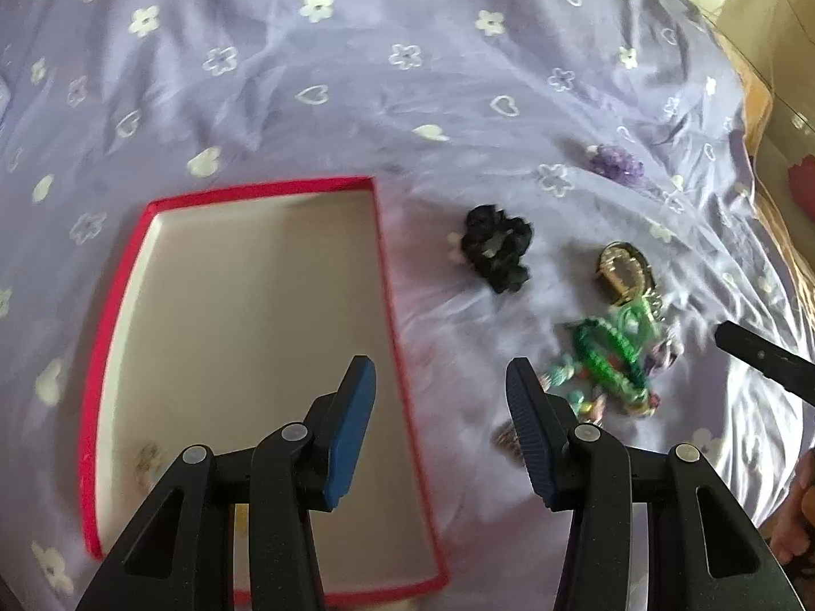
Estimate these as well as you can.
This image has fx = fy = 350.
depth reading for the small purple scrunchie located at 613,162	390 millimetres.
the black scrunchie located at 496,239 span across	51 millimetres.
nearer to lens (the red-rimmed white tray / the black scrunchie located at 496,239)	The red-rimmed white tray.
